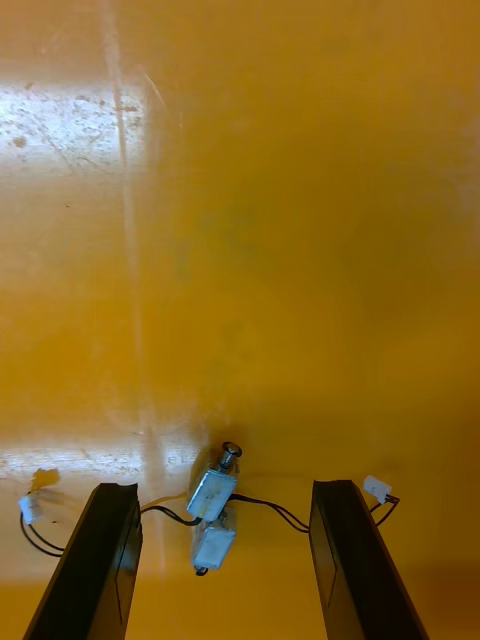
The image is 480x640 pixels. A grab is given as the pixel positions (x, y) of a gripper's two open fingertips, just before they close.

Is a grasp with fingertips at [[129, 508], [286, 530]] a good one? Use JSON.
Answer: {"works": true}

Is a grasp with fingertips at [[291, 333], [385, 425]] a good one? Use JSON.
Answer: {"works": false, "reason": "misses"}

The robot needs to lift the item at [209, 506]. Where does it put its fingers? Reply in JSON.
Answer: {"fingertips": [[156, 511], [266, 512]]}

